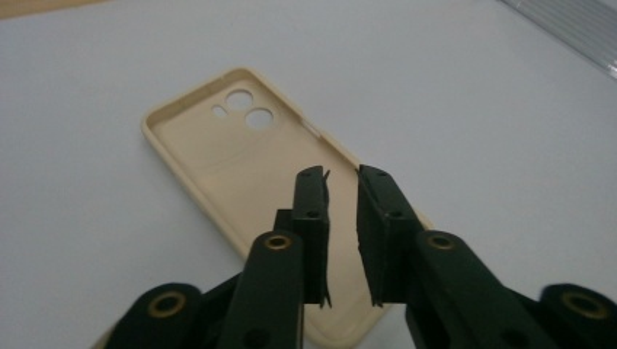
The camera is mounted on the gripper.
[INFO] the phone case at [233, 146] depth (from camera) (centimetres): 18.7
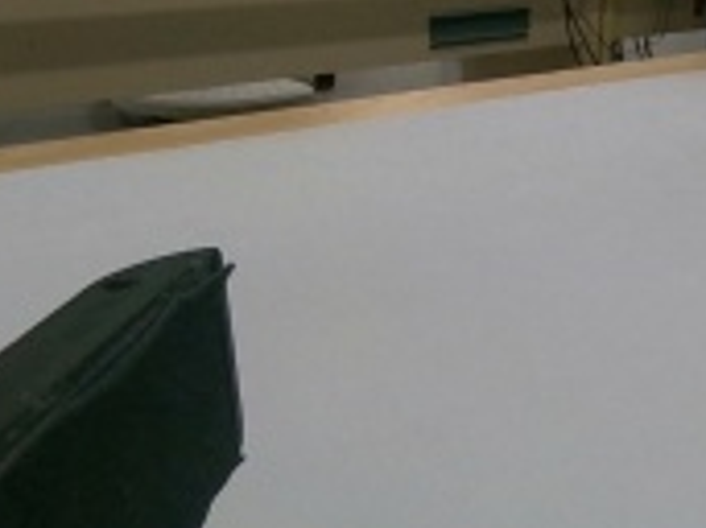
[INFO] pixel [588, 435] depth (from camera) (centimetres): 25.6
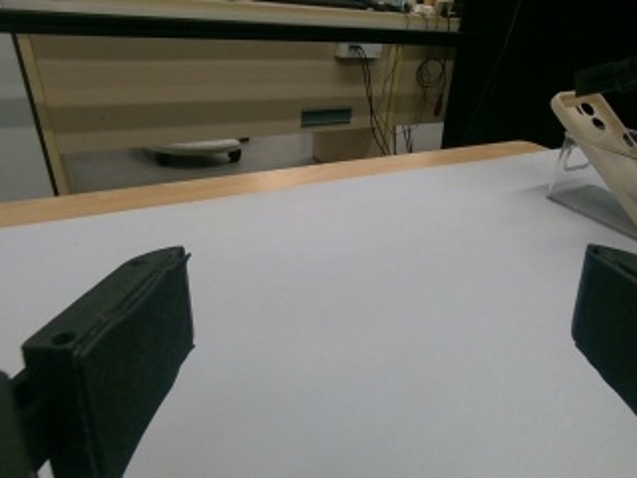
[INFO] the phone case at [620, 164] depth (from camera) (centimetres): 40.5
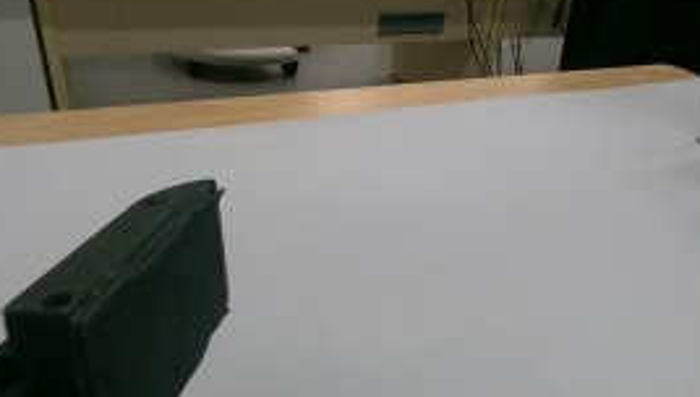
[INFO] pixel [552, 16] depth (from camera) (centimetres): 172.9
